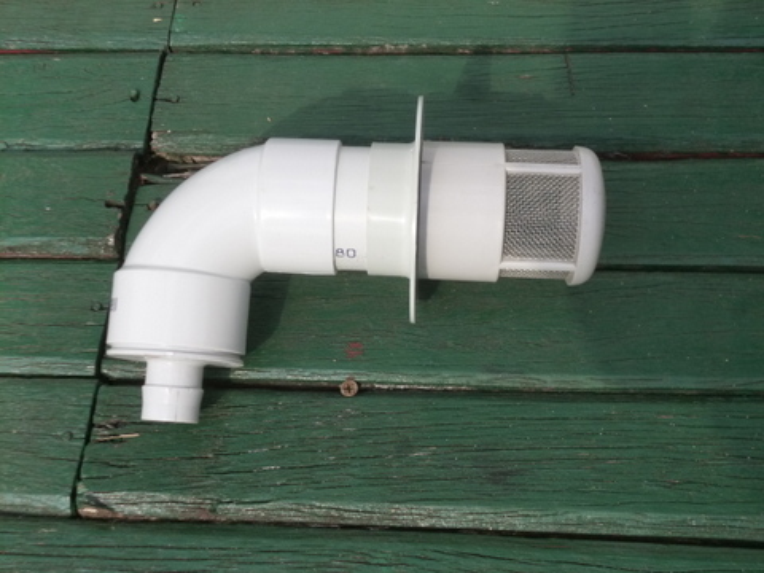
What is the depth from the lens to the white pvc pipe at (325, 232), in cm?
71.2
